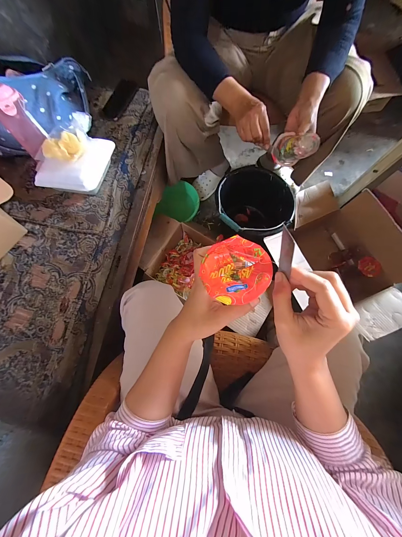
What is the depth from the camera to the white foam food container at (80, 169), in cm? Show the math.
Opposite edges: (38, 165), (109, 164)
True size across the view ≈ 19.8 cm
Size in the image = √((109 - 38)² + (165 - 164)²) = 71 px
Focal length ≈ 210 px
Depth = focal length × true size / size in the image = 210 × 19.8 / 71 = 58.6 cm
